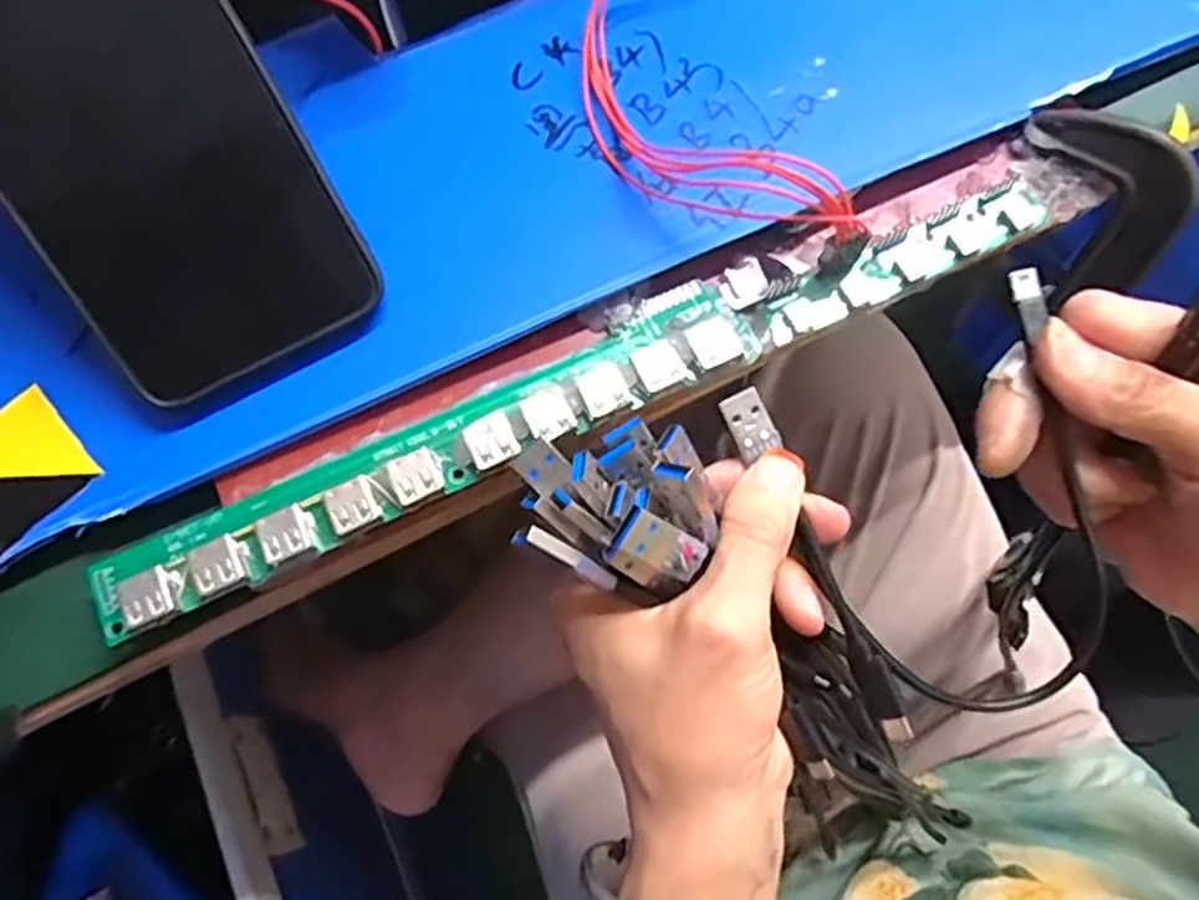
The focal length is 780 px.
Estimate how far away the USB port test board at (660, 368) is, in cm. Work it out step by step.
Edges: (92, 603), (1069, 171)
Actual size ≈ 32.5 cm
Apparent size = sqrt((1069 - 92)^2 + (603 - 171)^2) = 1068 px
Depth = focal length * actual size / apparent size = 780 * 32.5 / 1068 = 23.7 cm
